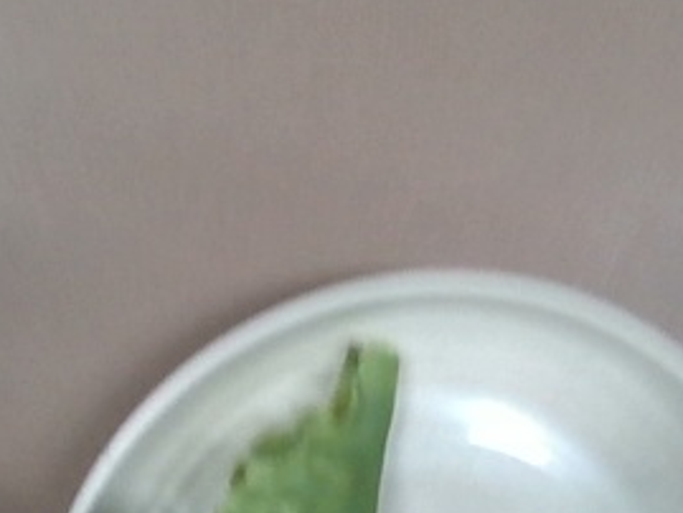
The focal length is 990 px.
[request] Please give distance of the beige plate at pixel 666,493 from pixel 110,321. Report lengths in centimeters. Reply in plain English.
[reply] As the crow flies, the beige plate at pixel 666,493 to pixel 110,321 is 15.4 cm.
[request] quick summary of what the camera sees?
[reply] A blurry close-up of a green, leafy-looking piece on a round whitish plate, which sits on a plain greyish-brown surface.
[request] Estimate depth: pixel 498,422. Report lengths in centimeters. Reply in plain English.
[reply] The camera's distance to pixel 498,422 comes out to 25.6 cm.
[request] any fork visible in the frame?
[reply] No, there's no fork in view.
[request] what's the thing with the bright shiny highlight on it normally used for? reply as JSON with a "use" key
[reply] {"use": "holding or serving food"}
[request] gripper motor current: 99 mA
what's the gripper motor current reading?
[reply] The gripper motor current is 99 mA.
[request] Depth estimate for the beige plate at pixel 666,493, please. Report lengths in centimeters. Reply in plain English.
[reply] The photo places the beige plate at pixel 666,493 at a depth of 25.6 cm.
